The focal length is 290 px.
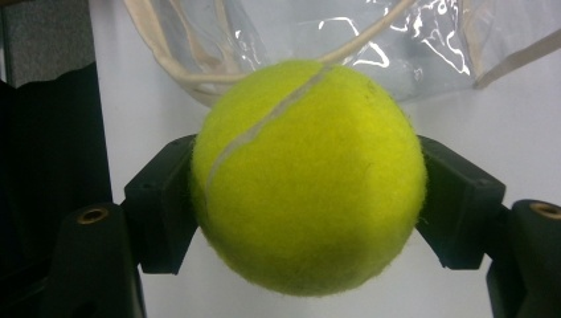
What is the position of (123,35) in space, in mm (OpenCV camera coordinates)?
(-178, -140, 325)

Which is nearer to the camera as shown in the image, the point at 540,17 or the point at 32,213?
the point at 540,17

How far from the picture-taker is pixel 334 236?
0.07 m

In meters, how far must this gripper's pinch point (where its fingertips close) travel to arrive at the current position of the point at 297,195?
0.04

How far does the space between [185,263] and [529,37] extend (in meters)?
0.41

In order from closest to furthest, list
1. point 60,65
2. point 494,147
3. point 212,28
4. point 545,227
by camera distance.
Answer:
point 545,227 → point 494,147 → point 212,28 → point 60,65

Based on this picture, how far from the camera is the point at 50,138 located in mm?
400

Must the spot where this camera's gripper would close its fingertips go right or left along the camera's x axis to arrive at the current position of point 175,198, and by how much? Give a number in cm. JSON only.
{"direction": "left", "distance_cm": 3.7}

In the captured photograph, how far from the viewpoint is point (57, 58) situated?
1038mm

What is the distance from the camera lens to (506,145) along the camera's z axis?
0.28 metres

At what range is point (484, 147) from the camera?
281 mm

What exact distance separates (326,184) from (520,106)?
1.038 feet

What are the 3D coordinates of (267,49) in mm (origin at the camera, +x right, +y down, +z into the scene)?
(-13, -117, 310)

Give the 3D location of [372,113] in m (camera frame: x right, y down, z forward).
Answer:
(0.024, -0.012, 0.075)

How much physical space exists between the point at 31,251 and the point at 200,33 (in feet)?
1.16

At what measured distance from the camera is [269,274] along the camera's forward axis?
0.07m

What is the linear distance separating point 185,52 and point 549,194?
38.7cm

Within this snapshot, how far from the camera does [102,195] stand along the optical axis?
388 millimetres

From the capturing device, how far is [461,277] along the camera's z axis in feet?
0.90

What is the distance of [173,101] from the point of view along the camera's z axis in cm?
31.1

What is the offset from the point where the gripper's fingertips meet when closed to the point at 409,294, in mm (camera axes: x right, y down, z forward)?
(116, 124, 162)

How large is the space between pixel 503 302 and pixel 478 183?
2.7 cm

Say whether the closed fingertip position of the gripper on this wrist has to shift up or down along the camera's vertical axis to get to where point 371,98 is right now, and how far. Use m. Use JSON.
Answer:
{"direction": "up", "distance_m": 0.023}

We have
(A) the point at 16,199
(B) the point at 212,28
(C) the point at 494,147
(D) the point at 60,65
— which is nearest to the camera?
(C) the point at 494,147

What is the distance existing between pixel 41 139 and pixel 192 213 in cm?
43.8

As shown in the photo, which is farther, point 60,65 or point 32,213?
point 60,65

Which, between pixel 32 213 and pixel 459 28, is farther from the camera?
pixel 32 213
